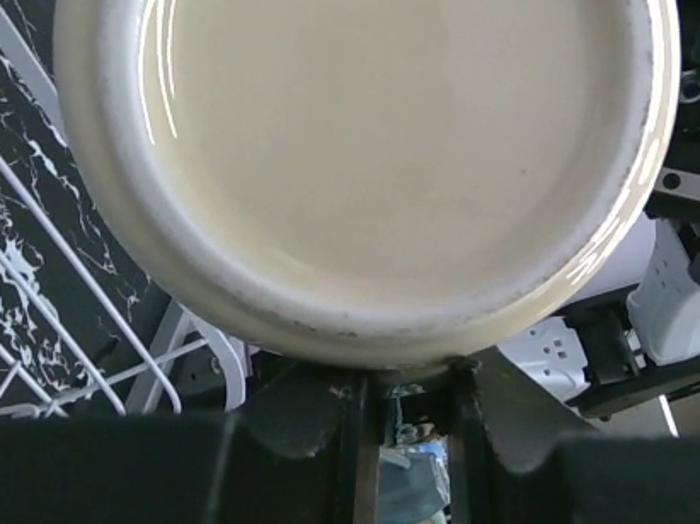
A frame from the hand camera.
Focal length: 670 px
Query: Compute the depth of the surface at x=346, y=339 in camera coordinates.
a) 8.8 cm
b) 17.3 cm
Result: a
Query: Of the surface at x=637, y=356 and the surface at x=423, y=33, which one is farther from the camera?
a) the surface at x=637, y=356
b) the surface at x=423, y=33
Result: a
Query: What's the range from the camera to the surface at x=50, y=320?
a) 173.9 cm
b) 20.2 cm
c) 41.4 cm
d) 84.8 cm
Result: c
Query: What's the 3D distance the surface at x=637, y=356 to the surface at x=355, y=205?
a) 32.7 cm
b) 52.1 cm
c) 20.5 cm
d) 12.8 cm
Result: b
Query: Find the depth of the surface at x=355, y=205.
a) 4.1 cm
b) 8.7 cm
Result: b
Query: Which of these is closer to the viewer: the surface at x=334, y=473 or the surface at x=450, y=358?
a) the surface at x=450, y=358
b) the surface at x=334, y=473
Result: b
